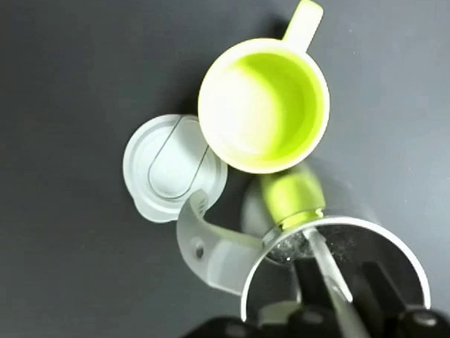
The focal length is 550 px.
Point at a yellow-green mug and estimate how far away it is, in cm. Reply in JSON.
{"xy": [262, 94], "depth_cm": 43.2}
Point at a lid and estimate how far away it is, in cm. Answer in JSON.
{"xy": [173, 167], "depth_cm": 44.9}
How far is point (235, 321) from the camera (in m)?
0.12
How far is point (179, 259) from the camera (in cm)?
47.9
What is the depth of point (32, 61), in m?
0.44
